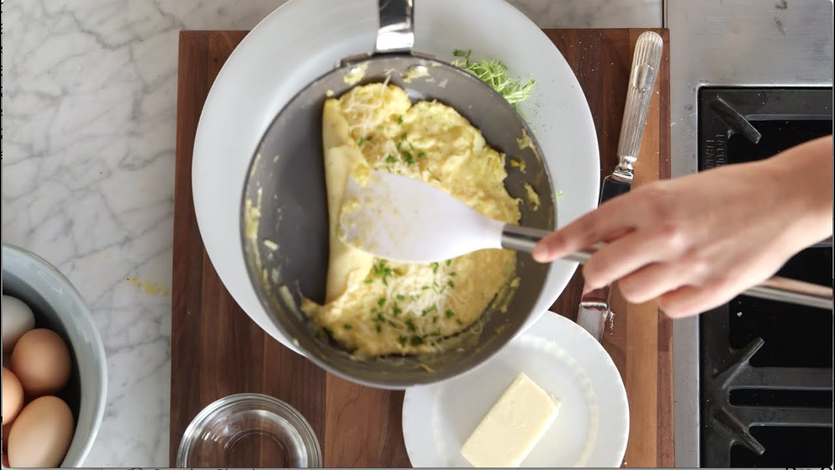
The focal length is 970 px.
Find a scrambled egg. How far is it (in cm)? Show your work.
Location: (394, 287)
Opposite edges: (399, 89), (409, 352)
Size in the image = sqrt((409 - 399)^2 + (352 - 89)^2) = 263 px
Actual size: about 19.4 cm
Depth = focal length * actual size / size in the image = 970 * 19.4 / 263 = 71.6 cm
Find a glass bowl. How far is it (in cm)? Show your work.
Location: (249, 435)
Opposite edges: (184, 435), (316, 437)
Size in the image = sqrt((316 - 184)^2 + (437 - 435)^2) = 132 px
Actual size: about 10.2 cm
Depth = focal length * actual size / size in the image = 970 * 10.2 / 132 = 75.0 cm
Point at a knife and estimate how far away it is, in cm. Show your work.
Location: (627, 159)
Opposite edges: (590, 332), (650, 31)
Size in the image = sqrt((650 - 590)^2 + (332 - 31)^2) = 307 px
Actual size: about 23.9 cm
Depth = focal length * actual size / size in the image = 970 * 23.9 / 307 = 75.5 cm
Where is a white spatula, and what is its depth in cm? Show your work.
Location: (423, 223)
Opposite edges: (343, 208), (589, 255)
Size in the image = sqrt((589 - 343)^2 + (255 - 208)^2) = 250 px
Actual size: about 17.5 cm
Depth = focal length * actual size / size in the image = 970 * 17.5 / 250 = 67.9 cm
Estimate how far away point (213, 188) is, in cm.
74.5
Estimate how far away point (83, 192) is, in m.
0.81
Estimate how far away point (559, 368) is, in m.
0.76
